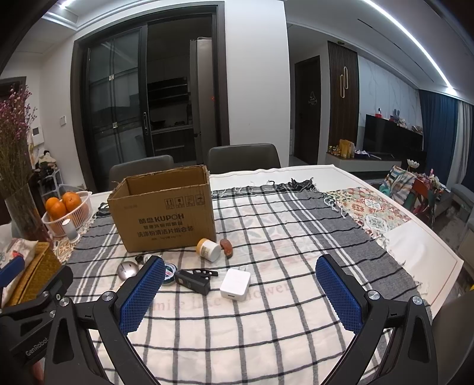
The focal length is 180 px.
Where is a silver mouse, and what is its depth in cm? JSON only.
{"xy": [127, 269], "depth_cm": 30.9}
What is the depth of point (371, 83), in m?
2.086
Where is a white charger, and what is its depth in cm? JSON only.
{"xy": [234, 286], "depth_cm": 29.2}
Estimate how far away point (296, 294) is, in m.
0.291
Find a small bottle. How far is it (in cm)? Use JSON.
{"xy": [208, 249], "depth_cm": 35.8}
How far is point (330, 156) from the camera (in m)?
2.528
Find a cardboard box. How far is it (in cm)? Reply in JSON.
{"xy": [163, 209], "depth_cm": 34.6}
